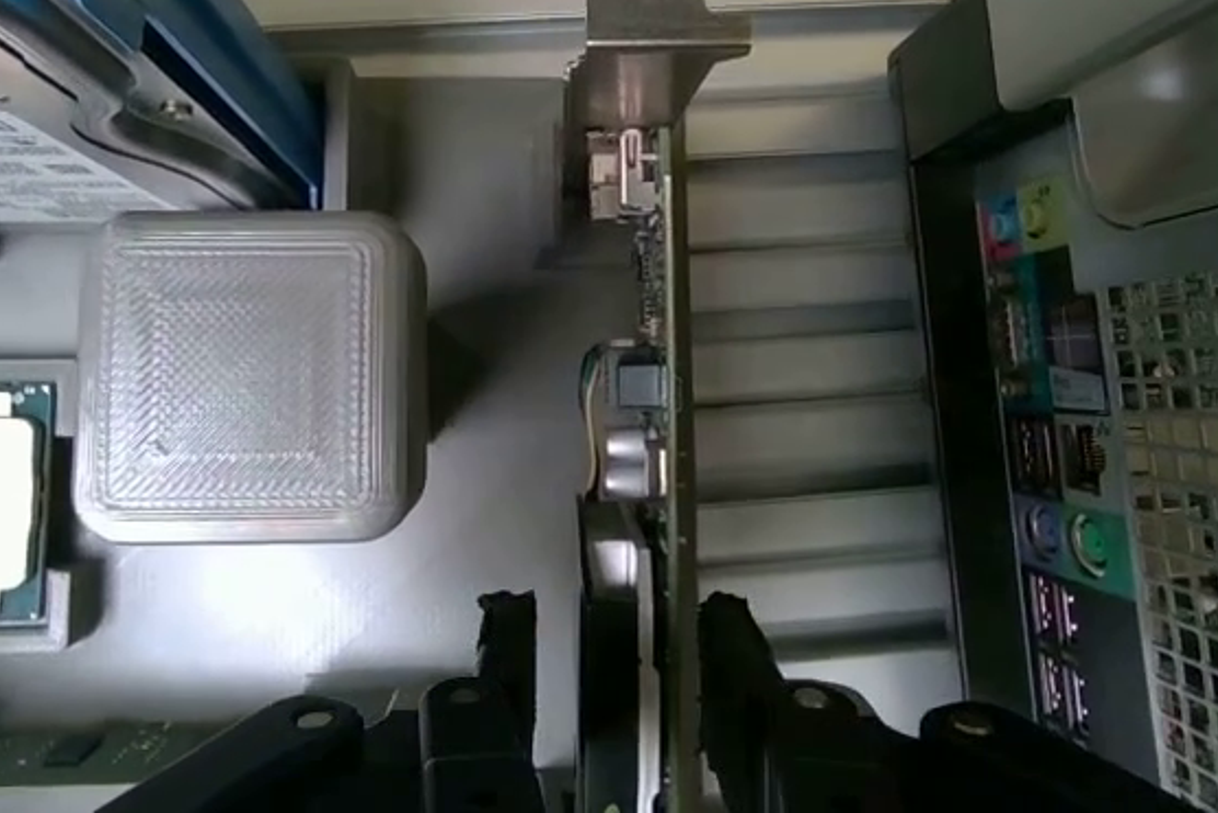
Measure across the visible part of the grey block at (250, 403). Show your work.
Actual size ≈ 2.7 cm
Edges: (250, 213), (250, 542)
Size in the image = 542 − 213 = 329 px
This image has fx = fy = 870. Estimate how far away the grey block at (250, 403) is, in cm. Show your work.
Distance = focal length × actual size / size in the image = 870 × 2.7 / 329 = 7.1 cm
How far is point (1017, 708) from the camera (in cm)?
19.6
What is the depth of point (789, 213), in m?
0.225
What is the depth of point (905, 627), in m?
0.216
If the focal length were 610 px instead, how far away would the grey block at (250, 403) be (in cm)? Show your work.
Distance = focal length × actual size / size in the image = 610 × 2.7 / 329 = 5.0 cm
